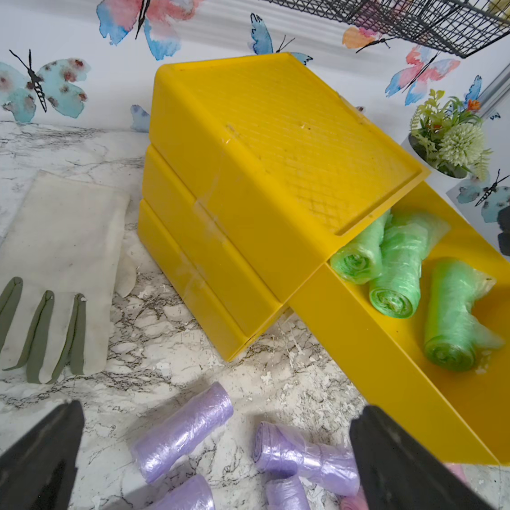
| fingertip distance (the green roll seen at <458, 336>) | 9.0 inches |
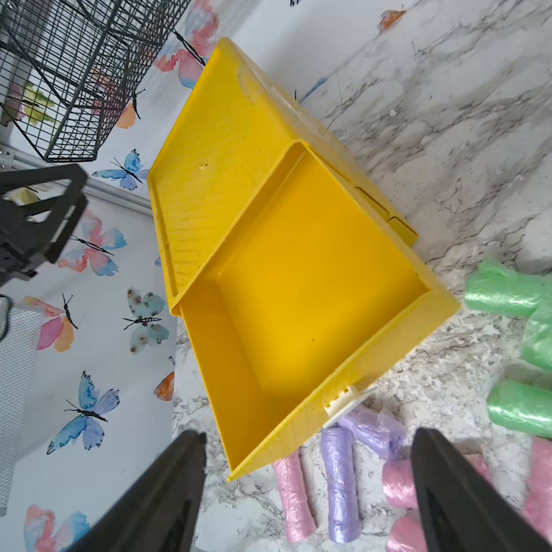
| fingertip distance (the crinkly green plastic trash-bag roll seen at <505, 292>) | 10.3 inches |
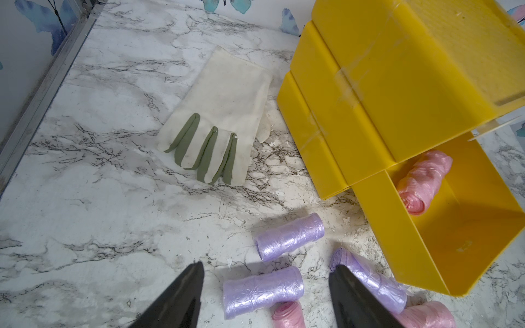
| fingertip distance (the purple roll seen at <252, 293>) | 6.1 inches |
